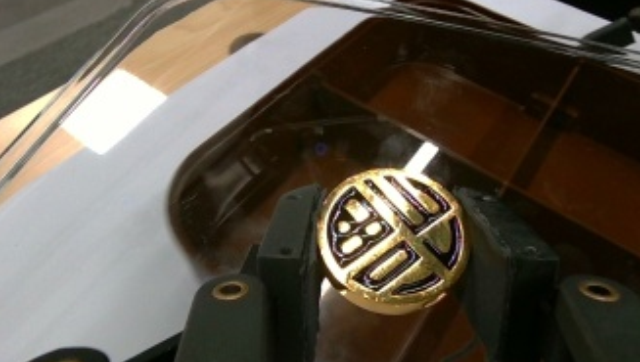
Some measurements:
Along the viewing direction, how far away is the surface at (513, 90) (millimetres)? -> Looks like 312 millimetres.
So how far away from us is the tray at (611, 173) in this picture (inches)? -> The depth is 10.9 inches.
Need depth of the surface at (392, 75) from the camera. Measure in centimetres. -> I'd say 33.2 centimetres.
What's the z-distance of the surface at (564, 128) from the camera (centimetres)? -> Roughly 29.8 centimetres.
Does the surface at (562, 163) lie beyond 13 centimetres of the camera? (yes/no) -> yes
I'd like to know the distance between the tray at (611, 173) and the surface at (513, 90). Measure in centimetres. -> Approximately 9.0 centimetres.
